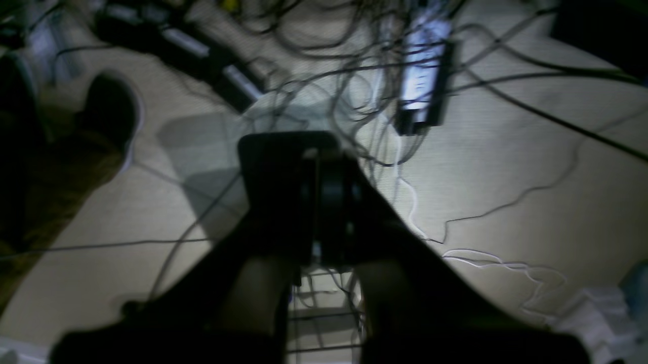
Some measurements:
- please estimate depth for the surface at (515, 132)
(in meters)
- It's 0.522 m away.
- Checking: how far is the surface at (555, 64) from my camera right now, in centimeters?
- About 45.3 cm.
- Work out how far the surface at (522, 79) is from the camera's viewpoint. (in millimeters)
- The surface at (522, 79) sits about 465 mm away.
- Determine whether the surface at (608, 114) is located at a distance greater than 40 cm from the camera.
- yes
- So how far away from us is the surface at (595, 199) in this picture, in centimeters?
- Looks like 61.4 cm.
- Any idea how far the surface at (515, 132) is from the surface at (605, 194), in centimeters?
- About 29.9 cm, straight-line.
